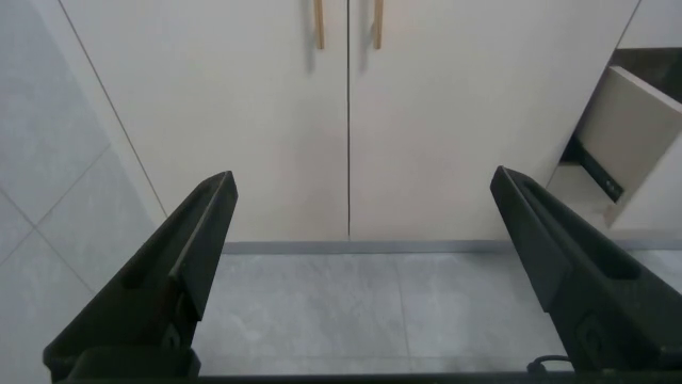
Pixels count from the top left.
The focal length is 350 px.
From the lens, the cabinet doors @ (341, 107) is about 602mm away.
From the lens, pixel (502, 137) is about 644mm away.
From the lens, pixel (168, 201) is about 736mm away.
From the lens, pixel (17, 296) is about 452mm away.
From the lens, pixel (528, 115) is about 615mm away.
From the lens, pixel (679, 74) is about 569mm away.
